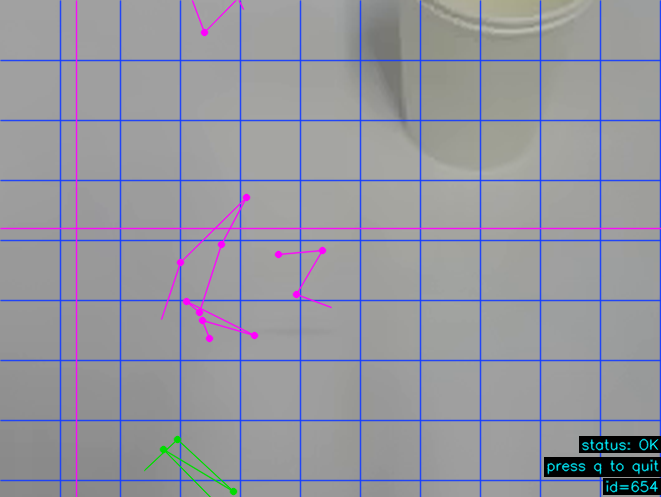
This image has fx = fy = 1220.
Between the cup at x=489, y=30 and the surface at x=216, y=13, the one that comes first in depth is the cup at x=489, y=30.
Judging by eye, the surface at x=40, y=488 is 36.5 cm from the camera.
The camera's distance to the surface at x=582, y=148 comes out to 45.1 cm.
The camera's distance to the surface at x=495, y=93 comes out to 40.2 cm.
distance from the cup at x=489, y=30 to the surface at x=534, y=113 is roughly 6.4 cm
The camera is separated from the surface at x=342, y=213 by 42.9 cm.
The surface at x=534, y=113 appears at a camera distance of 42.8 cm.
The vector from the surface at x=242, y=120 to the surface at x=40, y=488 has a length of 15.5 cm.
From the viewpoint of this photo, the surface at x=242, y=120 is 45.5 cm away.
